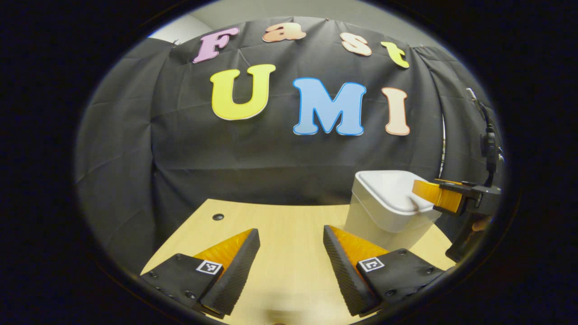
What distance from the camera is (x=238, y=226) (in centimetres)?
55.0

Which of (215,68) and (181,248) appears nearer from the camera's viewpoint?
(181,248)

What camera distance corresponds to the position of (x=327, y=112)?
69.1 centimetres

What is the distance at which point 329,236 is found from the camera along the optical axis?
0.12m

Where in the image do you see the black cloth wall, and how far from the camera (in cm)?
[253, 158], 74.5 cm

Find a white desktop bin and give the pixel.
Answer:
(384, 212)

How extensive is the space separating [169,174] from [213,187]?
0.38 metres

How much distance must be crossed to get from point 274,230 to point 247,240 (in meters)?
0.48

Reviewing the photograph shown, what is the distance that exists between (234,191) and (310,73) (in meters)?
0.88

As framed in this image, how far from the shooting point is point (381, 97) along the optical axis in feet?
2.16

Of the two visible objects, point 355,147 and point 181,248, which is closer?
point 181,248

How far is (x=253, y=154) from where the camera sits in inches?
29.11

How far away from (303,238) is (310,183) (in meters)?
0.37

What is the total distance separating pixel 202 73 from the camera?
596mm

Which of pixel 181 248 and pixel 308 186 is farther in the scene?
pixel 308 186

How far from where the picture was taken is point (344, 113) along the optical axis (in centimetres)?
69.3

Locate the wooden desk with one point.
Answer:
[280,225]

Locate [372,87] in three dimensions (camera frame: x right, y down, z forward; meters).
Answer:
(0.514, -0.546, 0.654)

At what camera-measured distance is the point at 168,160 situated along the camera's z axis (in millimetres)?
717

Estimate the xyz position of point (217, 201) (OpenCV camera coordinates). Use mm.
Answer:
(-404, 232, 726)
